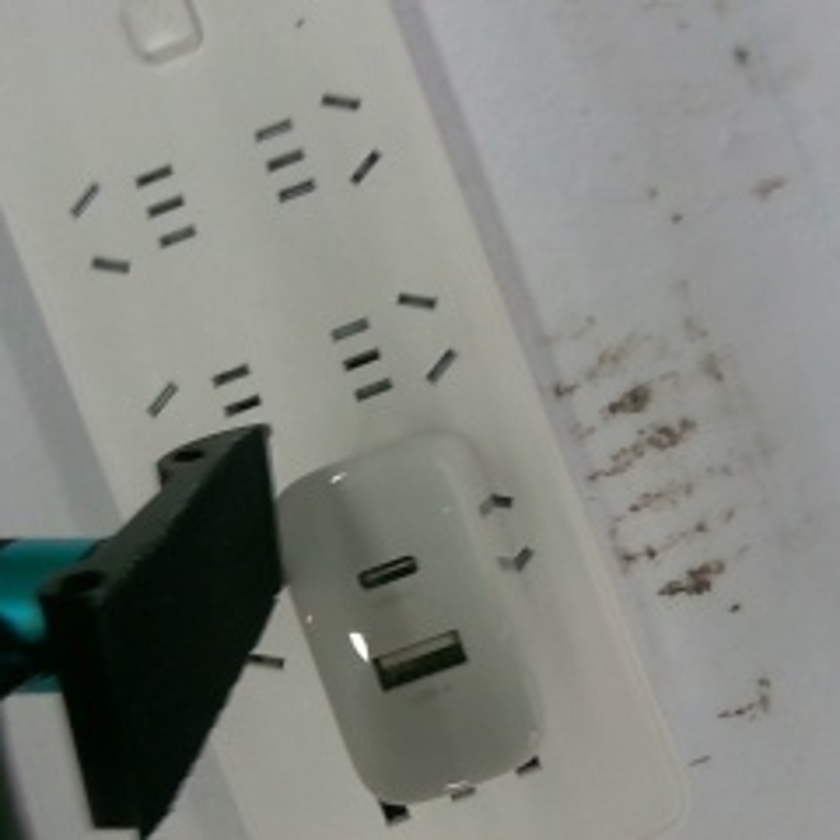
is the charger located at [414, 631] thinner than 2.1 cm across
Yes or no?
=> no
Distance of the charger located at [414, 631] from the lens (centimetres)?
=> About 13.3 cm.
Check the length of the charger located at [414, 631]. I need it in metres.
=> Roughly 0.061 m at its longest.
